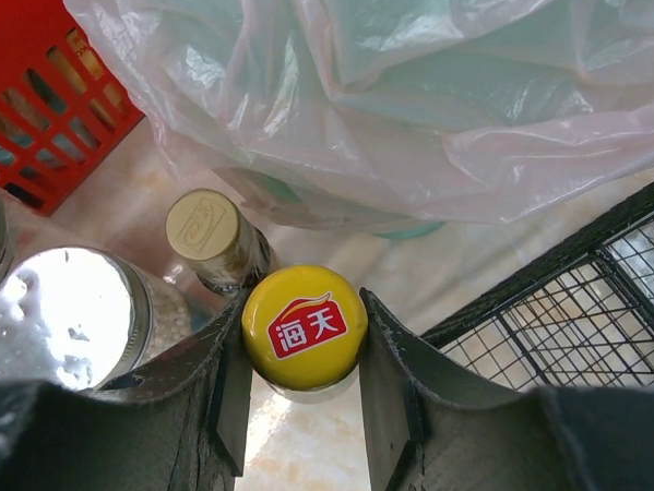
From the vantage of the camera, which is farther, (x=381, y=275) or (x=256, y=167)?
(x=381, y=275)

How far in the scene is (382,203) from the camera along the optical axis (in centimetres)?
9.5

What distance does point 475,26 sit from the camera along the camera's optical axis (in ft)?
0.22

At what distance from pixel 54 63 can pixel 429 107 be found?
25.0cm

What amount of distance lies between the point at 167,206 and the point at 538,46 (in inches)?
11.72

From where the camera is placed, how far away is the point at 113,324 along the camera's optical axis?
0.15 m

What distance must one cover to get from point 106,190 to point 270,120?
0.29 m

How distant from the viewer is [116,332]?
149 mm

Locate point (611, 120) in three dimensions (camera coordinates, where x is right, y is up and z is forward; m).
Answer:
(0.054, 0.024, 0.081)

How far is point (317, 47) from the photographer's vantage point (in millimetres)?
78

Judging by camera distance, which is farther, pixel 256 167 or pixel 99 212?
pixel 99 212

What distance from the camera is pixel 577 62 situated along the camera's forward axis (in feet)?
0.23

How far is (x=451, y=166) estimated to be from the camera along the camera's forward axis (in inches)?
3.58

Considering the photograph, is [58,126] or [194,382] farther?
[58,126]

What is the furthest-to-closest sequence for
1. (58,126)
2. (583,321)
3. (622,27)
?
(583,321) > (58,126) > (622,27)

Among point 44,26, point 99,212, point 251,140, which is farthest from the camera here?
point 99,212

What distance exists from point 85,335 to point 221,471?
0.09 metres

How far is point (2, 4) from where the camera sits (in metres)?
0.20

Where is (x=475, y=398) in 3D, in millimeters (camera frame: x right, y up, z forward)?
(22, -23, 63)

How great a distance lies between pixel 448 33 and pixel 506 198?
0.128 ft

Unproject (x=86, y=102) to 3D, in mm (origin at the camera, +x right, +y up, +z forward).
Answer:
(-159, 95, 277)

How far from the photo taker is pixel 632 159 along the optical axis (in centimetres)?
8.8

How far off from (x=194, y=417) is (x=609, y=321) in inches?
12.02
